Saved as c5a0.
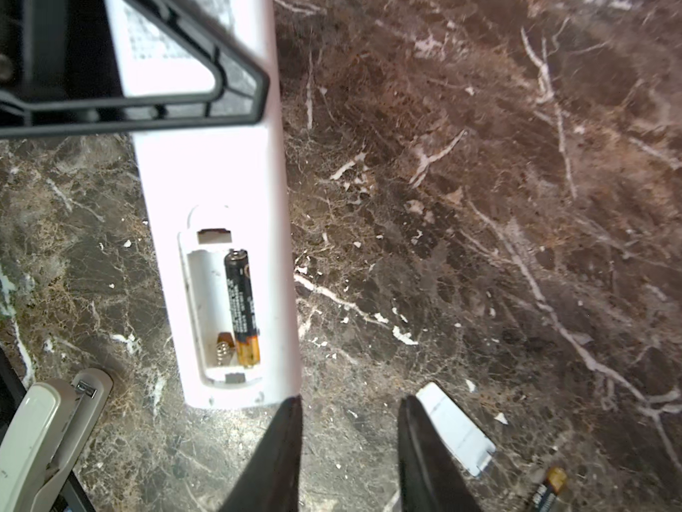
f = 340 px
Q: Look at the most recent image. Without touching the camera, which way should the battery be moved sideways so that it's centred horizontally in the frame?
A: right
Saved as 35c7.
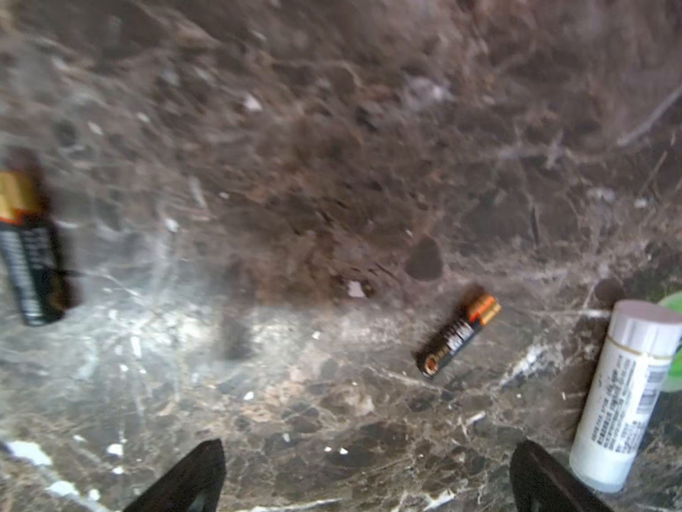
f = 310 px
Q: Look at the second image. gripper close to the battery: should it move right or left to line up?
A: right
